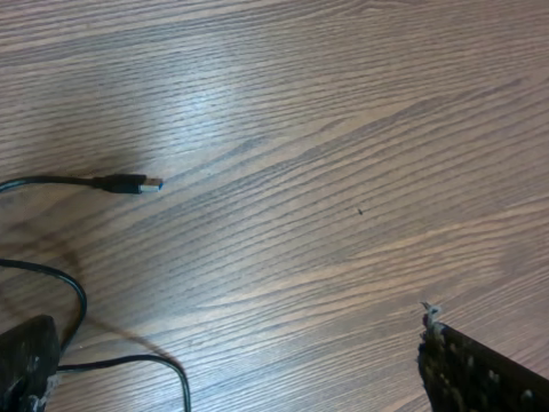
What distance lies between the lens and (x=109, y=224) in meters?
0.264

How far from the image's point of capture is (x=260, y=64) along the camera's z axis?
0.933 ft

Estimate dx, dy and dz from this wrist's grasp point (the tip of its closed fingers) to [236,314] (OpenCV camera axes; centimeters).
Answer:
(-2.4, 5.6, 21.3)

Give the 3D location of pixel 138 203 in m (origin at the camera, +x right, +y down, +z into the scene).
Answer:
(-0.101, -0.002, 0.269)

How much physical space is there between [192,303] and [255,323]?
58 millimetres

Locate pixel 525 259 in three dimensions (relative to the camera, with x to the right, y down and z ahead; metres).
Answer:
(0.262, 0.056, 0.408)

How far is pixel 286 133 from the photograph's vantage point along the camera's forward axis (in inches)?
11.79

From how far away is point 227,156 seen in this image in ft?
0.939

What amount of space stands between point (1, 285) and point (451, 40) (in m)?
0.412

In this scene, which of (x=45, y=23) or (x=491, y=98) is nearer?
(x=45, y=23)

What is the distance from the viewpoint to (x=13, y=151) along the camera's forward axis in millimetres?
236

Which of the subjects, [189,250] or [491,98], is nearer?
[189,250]

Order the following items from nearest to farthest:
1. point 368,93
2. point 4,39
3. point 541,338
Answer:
point 4,39 → point 368,93 → point 541,338

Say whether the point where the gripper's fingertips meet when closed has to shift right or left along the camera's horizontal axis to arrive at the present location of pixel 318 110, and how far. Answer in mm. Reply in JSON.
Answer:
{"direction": "right", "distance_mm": 44}

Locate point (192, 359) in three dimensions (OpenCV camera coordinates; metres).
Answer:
(-0.068, 0.127, 0.301)

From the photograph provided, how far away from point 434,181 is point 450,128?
5.0 centimetres

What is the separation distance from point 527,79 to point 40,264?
17.78 inches

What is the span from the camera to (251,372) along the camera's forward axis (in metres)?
0.320

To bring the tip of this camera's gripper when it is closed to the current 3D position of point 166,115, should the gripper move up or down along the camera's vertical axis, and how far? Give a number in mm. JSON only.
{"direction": "up", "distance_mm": 100}

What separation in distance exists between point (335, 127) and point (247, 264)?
0.442ft

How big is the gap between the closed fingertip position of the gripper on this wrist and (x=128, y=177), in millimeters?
197

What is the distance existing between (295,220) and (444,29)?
21.2 cm

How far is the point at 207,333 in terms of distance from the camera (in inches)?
11.87

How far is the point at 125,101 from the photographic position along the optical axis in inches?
10.07

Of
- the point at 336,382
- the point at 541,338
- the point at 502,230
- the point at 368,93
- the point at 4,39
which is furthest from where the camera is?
the point at 541,338

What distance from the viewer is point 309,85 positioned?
0.300 m
